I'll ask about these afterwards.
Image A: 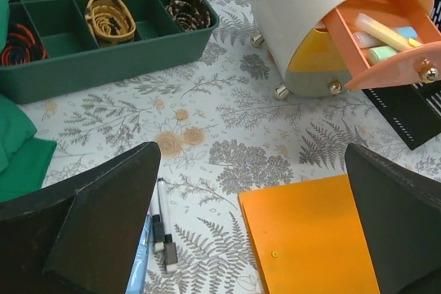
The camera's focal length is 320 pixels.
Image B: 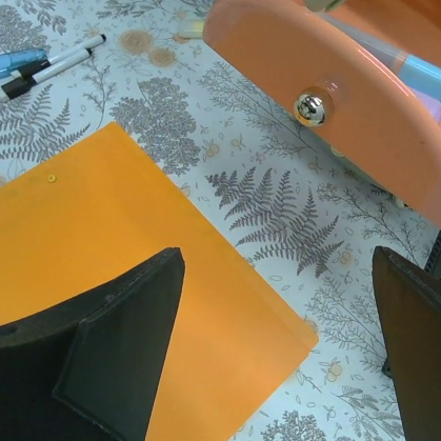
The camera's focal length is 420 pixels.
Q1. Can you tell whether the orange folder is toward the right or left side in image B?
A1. left

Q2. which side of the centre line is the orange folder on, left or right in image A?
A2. right

